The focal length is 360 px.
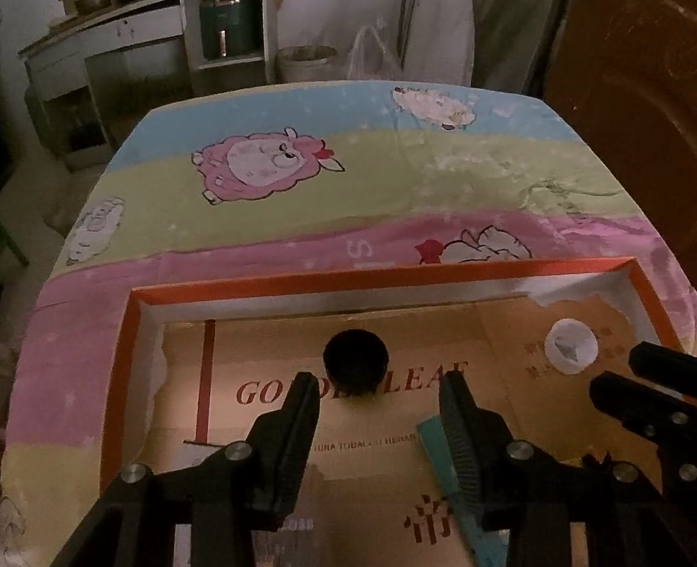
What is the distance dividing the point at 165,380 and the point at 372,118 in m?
0.293

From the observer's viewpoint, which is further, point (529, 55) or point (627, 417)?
point (529, 55)

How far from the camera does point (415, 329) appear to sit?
0.186 metres

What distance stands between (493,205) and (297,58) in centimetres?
161.9

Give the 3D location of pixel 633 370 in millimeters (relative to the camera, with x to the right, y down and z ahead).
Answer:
(141, 43, 135)

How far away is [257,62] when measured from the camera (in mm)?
1265

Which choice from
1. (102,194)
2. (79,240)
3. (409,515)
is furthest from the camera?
(102,194)

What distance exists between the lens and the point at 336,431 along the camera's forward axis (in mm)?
153

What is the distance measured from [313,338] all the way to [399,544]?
0.108 metres

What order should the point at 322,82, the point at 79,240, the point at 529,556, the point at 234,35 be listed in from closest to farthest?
the point at 529,556 → the point at 79,240 → the point at 322,82 → the point at 234,35

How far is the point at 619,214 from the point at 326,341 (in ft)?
0.944

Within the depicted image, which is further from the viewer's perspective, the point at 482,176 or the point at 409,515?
the point at 482,176

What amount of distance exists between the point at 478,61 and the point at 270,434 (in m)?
1.583

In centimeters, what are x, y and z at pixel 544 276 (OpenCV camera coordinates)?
(11.1, -0.4, 18.5)

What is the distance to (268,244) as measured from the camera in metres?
0.226

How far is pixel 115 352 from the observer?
141 mm

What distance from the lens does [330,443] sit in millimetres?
149

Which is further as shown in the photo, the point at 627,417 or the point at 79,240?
the point at 79,240

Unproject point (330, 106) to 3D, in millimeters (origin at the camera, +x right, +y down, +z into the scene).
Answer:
(-22, -187, 351)

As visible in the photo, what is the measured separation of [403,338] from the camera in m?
0.183

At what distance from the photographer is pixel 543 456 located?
0.223 ft

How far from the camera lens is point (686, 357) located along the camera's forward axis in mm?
107

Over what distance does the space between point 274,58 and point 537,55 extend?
1.030 metres
